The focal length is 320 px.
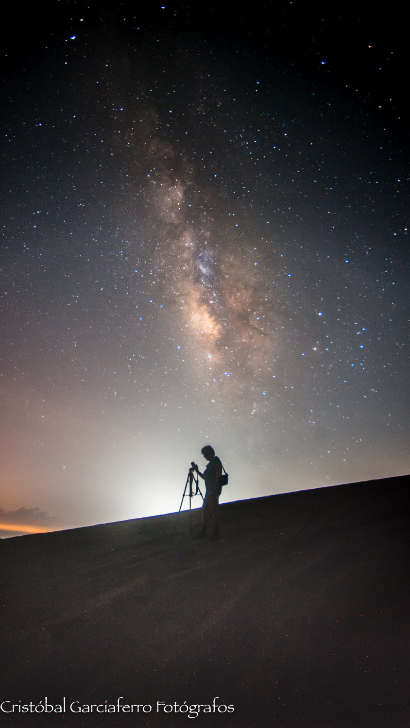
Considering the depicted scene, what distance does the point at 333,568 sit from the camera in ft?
13.7

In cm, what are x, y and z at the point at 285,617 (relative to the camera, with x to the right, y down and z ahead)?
(80, 251, 314)

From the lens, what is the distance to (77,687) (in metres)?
2.37

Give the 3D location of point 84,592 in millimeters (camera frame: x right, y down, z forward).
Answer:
(-1603, 3042, 4211)

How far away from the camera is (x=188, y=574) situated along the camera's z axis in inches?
175

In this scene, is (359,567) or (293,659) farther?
(359,567)

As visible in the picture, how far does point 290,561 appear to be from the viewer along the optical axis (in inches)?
180

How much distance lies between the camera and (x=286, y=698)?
6.84 feet

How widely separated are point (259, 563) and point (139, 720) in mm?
2914

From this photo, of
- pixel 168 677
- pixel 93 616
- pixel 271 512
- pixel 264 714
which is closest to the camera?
pixel 264 714

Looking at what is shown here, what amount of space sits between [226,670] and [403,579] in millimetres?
2490

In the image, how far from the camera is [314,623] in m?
2.96

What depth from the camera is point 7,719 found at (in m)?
2.11

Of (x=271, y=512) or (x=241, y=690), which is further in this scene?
(x=271, y=512)

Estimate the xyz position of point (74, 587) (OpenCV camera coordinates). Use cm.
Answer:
(-183, 314, 444)

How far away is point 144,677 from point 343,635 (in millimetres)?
1682

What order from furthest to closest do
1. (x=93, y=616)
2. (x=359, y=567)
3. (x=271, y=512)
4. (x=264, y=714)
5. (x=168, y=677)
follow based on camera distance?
(x=271, y=512) → (x=359, y=567) → (x=93, y=616) → (x=168, y=677) → (x=264, y=714)

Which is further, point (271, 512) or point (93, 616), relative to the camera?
point (271, 512)

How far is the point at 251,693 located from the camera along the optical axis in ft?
7.12

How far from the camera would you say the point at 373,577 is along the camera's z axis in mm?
3797

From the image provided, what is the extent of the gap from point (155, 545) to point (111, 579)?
69.3 inches

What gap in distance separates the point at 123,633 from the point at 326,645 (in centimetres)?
190

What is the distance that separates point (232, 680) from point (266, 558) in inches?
105
